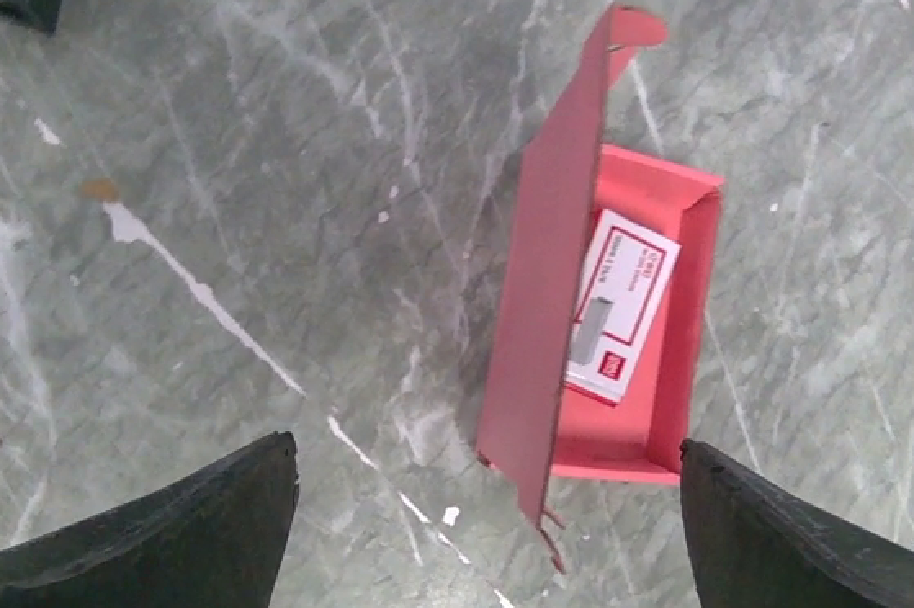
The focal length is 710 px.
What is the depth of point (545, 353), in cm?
18.3
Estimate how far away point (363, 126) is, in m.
0.273
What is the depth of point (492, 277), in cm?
29.1
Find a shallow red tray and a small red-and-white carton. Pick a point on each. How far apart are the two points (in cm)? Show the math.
Shallow red tray: at (635, 447), depth: about 30.8 cm
Small red-and-white carton: at (630, 262), depth: about 28.8 cm
Offset across the image: about 7.8 cm
Depth offset = 30.8 - 28.8 = 2.0 cm
Distance = sqrt(offset across the image^2 + depth offset^2) = sqrt(7.8^2 + 2.0^2) = 8.1 cm
